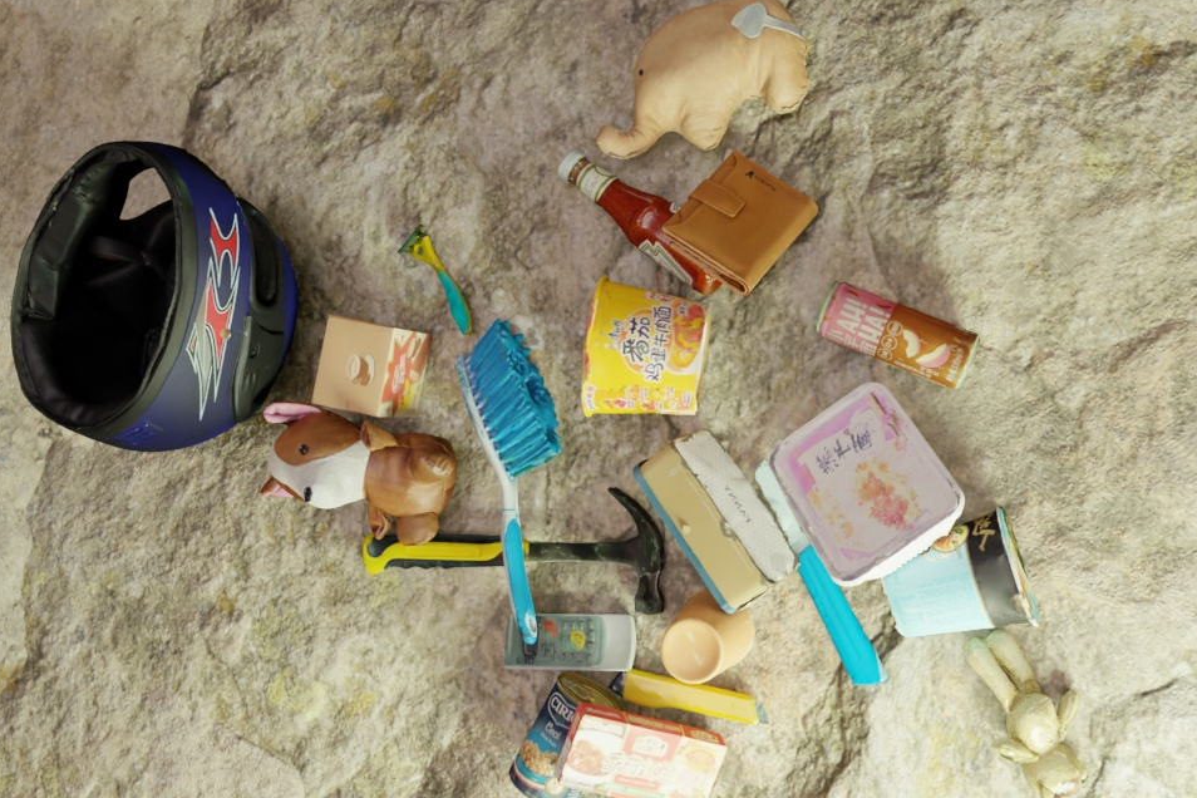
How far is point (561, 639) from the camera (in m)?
1.152
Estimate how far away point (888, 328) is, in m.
1.064
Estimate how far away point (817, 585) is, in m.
1.106
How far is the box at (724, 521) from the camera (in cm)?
110.4
